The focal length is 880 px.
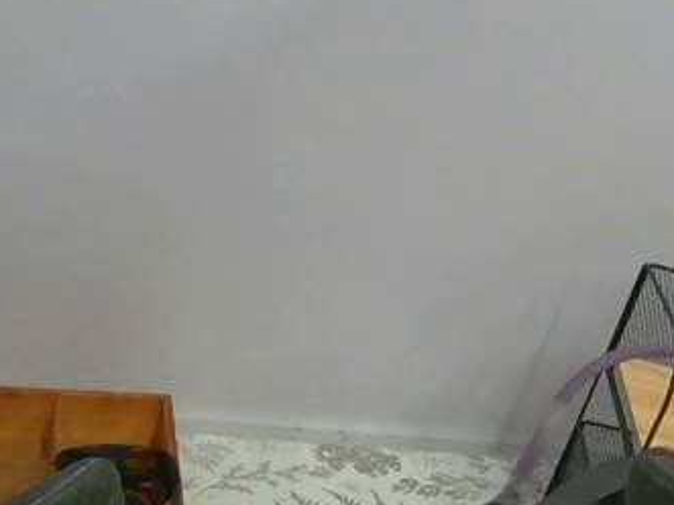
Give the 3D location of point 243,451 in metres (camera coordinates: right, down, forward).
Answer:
(-0.081, 0.173, 0.751)

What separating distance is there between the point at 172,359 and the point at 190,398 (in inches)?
1.72

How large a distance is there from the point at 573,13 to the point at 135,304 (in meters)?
0.414

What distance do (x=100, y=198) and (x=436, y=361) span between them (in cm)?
32.7

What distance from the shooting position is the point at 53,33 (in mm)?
630

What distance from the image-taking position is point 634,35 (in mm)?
690

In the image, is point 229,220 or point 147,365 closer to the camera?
point 229,220

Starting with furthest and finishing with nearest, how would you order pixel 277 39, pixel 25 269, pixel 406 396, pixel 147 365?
pixel 406 396 > pixel 147 365 > pixel 25 269 > pixel 277 39

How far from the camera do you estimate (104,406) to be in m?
0.706

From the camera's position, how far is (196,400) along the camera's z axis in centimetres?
78.2

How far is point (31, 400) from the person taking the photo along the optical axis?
2.278ft

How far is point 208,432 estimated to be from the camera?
76.5 centimetres

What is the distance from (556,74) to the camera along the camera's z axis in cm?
69.5

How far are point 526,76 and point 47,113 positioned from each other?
0.357 metres

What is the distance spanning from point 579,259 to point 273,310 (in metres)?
0.275

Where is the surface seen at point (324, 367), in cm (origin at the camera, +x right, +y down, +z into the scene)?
(-1.0, 10.5, 78.6)

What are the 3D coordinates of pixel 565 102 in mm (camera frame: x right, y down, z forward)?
(183, -117, 706)

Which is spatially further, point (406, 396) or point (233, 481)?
point (406, 396)

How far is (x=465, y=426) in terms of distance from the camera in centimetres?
84.1

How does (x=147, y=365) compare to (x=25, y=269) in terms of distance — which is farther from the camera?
(x=147, y=365)

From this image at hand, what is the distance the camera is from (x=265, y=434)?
777 millimetres

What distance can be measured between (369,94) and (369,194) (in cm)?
8.1

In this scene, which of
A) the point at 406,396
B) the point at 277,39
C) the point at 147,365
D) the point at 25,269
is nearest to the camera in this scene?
the point at 277,39
